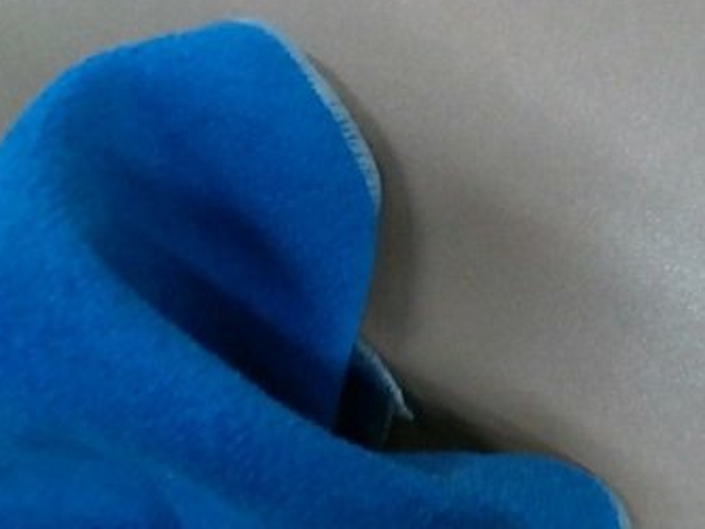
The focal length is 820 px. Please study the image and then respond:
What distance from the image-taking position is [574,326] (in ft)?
0.616

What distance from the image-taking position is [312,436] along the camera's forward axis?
143 mm

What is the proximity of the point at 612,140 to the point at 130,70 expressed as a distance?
10.4 centimetres

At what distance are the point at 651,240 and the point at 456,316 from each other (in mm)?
48

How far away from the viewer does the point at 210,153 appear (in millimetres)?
168

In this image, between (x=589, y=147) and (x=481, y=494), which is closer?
(x=481, y=494)

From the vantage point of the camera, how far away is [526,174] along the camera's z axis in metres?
0.189

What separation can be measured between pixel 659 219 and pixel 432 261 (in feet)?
0.173

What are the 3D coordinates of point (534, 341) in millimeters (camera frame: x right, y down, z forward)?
(43, 18, 190)

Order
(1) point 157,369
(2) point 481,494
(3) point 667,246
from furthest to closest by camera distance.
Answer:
(3) point 667,246 → (2) point 481,494 → (1) point 157,369

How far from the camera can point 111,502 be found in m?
0.188

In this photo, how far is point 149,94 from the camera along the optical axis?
0.534 feet

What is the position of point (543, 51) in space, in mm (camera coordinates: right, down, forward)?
(43, -48, 187)

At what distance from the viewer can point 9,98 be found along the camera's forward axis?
0.212 metres

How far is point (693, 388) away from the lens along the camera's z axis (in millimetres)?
183

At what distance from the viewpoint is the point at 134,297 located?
0.470 ft

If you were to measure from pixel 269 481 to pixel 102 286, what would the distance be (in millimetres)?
44

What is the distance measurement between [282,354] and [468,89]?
7.4 cm

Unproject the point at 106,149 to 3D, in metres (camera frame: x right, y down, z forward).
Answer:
(-0.045, -0.021, 0.156)

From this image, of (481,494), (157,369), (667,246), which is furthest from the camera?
(667,246)

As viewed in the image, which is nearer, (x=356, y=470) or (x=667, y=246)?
(x=356, y=470)

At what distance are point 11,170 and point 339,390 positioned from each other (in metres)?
0.082

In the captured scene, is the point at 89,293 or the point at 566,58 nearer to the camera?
the point at 89,293
